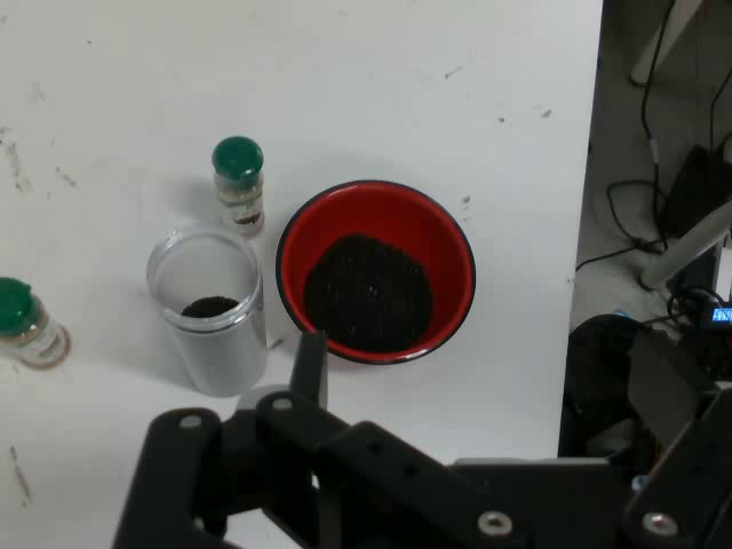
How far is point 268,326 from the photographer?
56.8 cm

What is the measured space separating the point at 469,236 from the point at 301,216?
166 millimetres

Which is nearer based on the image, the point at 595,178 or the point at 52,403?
the point at 52,403

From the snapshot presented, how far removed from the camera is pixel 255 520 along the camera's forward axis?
50.9cm

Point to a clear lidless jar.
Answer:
(207, 308)

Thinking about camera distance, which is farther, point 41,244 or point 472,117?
point 472,117

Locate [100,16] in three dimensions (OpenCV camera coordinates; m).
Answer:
(-0.255, -0.246, 0.667)

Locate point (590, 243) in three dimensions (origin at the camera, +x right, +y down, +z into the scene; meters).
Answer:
(0.431, -0.059, 1.339)

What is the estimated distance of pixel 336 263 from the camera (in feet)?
1.880

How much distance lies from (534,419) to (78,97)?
0.488m

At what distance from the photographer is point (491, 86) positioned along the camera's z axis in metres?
0.691

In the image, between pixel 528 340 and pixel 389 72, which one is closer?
pixel 528 340

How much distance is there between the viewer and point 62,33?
0.655m

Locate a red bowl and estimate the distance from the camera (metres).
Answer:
[378, 200], 0.570 metres

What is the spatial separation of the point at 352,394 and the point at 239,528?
0.130 metres

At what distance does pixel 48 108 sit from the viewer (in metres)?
0.623

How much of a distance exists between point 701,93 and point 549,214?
1.089 m

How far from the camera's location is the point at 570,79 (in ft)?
2.307

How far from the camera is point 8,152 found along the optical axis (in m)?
0.601
